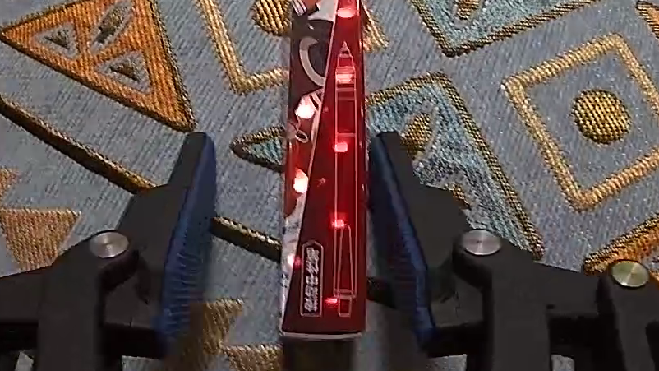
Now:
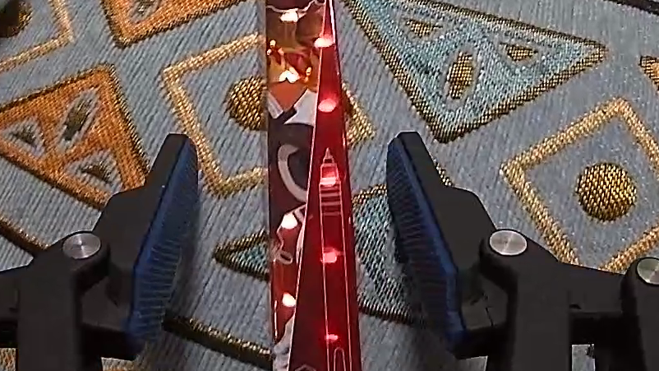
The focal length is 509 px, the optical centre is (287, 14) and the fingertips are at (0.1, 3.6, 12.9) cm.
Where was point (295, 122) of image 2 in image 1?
[317, 18]
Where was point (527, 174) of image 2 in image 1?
[526, 92]
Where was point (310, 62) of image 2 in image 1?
out of view
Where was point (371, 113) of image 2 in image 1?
[385, 26]
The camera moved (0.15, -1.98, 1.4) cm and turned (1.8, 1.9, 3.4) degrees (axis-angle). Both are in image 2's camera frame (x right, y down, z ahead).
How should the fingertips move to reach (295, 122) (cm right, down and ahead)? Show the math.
Same point in image 1: (317, 18)
Lens distortion: small
Without the rotation = (317, 18) rotated by (-1.8, -1.9, -3.4) degrees = (301, 33)
Disparity in y = 33 − 122 = -89 px
Pixels from centre = 33 − 14 = 19 px
Depth = (focal length × move down − pixels from centre × move ahead) ÷ disparity = (509 × (-1.98) − 19 × 1.4) ÷ (-89) = (-1007.82 − 26.6) ÷ (-89) = -1034.42 ÷ (-89) = 11.6 cm
Right of the camera = (x − centre x) × depth ÷ focal length = (295 − 287) × 11.6 ÷ 509 = 0.2 cm
Down from the camera = (y − centre y) × depth ÷ focal length = (122 − 14) × 11.6 ÷ 509 = 2.5 cm
Offset = (right, down, depth) − fingertips = (0.2, 2.5, 11.6) − (0.1, 3.6, 12.9) = (0.1, -1.1, -1.3) cm
Is that point where the fingertips would close? maybe
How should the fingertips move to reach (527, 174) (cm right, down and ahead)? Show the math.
Same point in image 1: (526, 92)
Lens distortion: too large to triangulate
Depth ≈ 11.7 cm
Right of the camera ≈ 6.2 cm
Down from the camera ≈ 4.2 cm
Offset = (right, down, depth) − fingertips = (6.2, 4.2, 11.7) − (0.1, 3.6, 12.9) = (6.1, 0.6, -1.2) cm
Is that point where the fingertips would close? no
